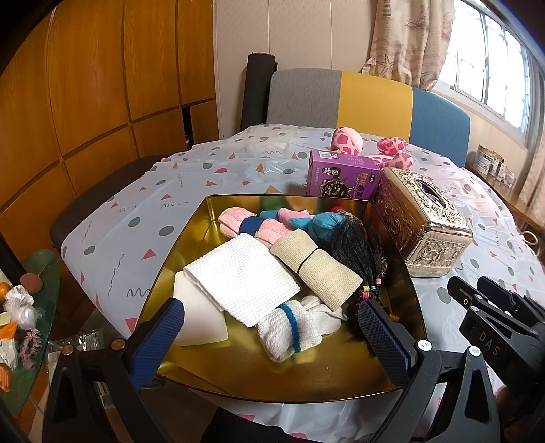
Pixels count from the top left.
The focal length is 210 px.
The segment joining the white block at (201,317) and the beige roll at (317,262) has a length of 136mm.
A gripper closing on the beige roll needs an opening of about 42mm.
